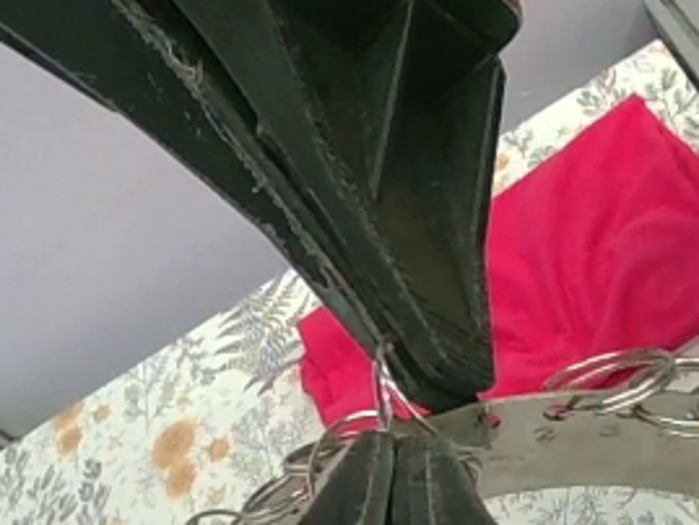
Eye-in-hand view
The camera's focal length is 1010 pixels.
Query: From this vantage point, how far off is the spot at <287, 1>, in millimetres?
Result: 192 millimetres.
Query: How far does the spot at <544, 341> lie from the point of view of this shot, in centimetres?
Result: About 62.1 centimetres from the camera.
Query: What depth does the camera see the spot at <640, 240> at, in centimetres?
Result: About 62.5 centimetres from the camera.
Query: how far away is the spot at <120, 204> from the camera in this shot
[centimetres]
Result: Approximately 87.0 centimetres.
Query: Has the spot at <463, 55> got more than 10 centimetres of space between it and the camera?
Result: yes
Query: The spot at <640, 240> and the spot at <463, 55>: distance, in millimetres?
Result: It's about 451 millimetres.
